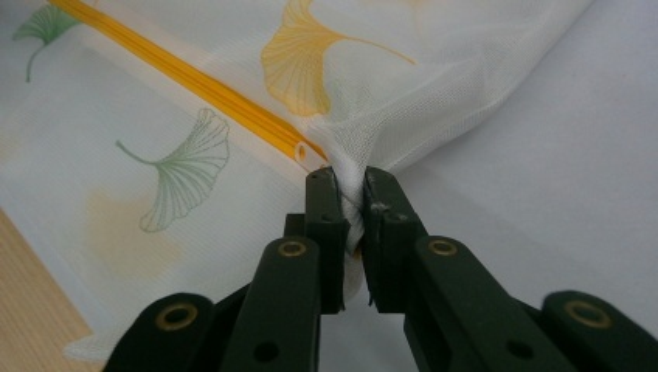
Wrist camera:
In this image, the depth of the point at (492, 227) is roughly 0.121 m.
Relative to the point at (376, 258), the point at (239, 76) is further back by 0.081 m.
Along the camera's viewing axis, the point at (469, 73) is 0.121 m out.
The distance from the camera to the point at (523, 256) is 0.116 m.
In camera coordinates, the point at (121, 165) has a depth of 0.154 m.
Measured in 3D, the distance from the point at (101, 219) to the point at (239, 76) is 0.090 m.
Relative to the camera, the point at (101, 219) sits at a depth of 0.150 m.
